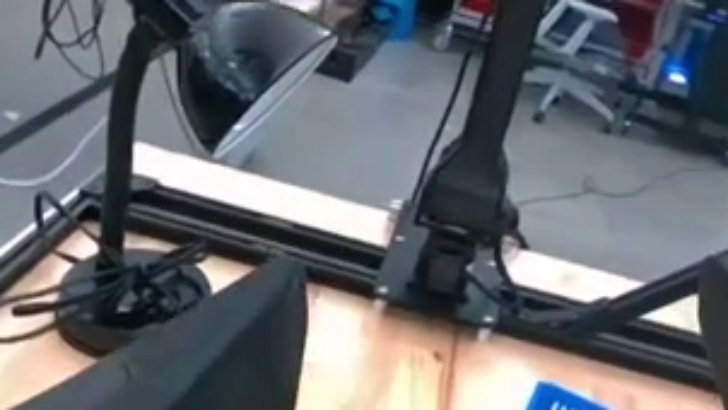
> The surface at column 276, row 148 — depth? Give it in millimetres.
2958 mm
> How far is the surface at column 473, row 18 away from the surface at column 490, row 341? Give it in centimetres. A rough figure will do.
379 cm
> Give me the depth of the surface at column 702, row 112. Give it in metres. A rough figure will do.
3.89 m
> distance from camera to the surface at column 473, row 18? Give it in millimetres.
4340 mm
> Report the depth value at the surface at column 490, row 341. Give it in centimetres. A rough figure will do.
77 cm
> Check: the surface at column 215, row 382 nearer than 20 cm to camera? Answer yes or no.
Yes
